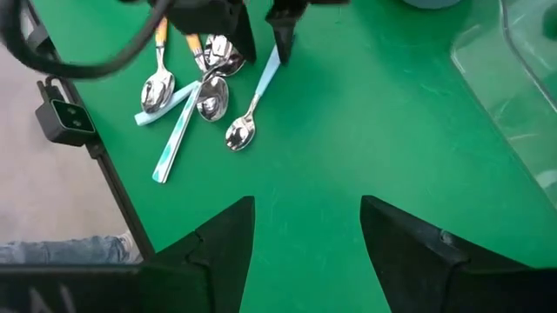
- How much space is there between your fingertips and the light-blue handle located at <145, 118>? (in centimeters)
- 28.4 centimetres
